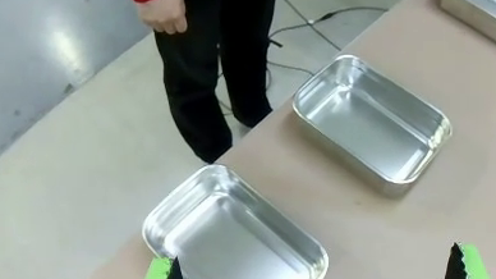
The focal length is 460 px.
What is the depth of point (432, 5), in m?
0.751
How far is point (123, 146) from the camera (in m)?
1.651
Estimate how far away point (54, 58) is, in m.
1.890
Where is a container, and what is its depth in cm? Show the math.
Pixel: (376, 127)
Edge pixels: (312, 78), (428, 164)
Span in pixels = √((428 - 312)² + (164 - 78)²) = 144 px
True span ≈ 18.6 cm
Distance = focal length × true span / span in pixels = 460 × 18.6 / 144 = 59.4 cm
